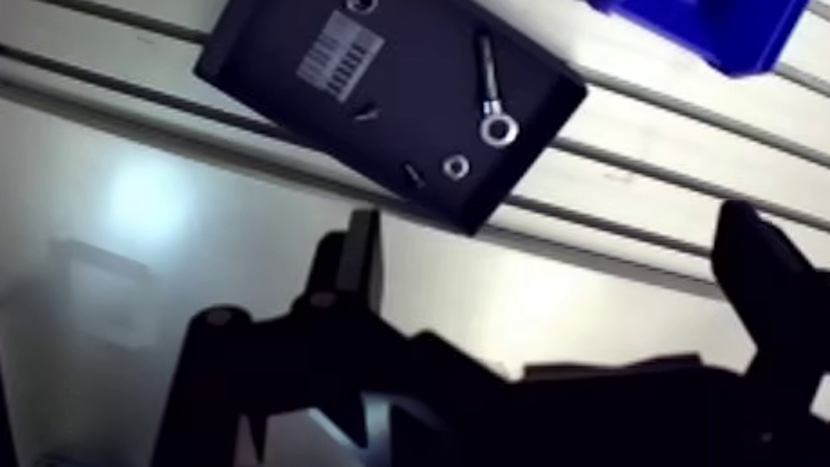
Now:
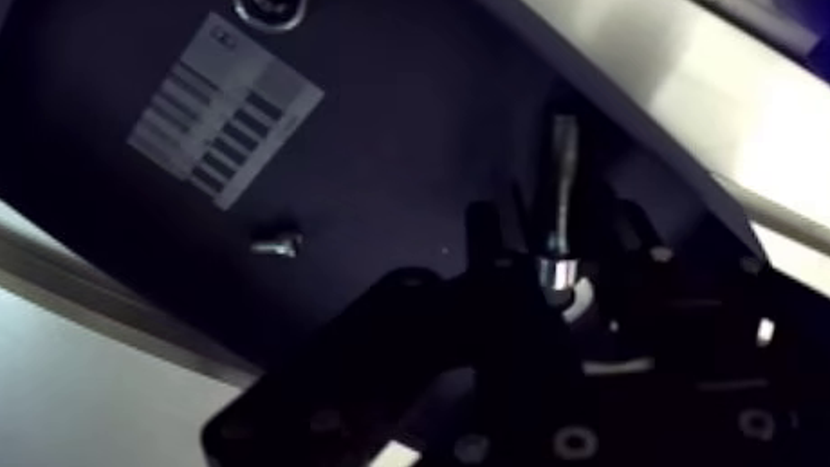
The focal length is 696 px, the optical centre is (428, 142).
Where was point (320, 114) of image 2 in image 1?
[384, 50]
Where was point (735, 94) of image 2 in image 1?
[562, 20]
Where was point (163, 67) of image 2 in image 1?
[313, 36]
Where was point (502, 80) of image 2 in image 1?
[456, 25]
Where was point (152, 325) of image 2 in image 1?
[301, 179]
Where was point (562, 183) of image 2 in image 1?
[487, 64]
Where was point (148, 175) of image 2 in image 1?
[305, 89]
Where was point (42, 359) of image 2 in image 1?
[235, 214]
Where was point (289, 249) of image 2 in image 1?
[375, 115]
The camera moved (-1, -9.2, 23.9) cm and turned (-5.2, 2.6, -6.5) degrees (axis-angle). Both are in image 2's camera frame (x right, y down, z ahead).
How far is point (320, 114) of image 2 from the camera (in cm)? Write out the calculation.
In image 1: (384, 50)
Lens distortion: small
Without the rotation = (384, 50) rotated by (5.2, -2.6, 6.5) degrees = (366, -22)
Shift in y = -22 - 114 = -136 px
Pixels from centre = -22 - 142 = -164 px
Depth = (focal length * move down - pixels from centre * move ahead) / shift = (696 * (-9.2) - (-164) * 23.9) / (-136) = (-6403.2 - (-3919.6)) / (-136) = -2483.6 / (-136) = 18.3 cm
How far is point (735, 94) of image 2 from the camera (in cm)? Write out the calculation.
In image 1: (562, 20)
Lens distortion: too large to triangulate
Depth ≈ 17.9 cm
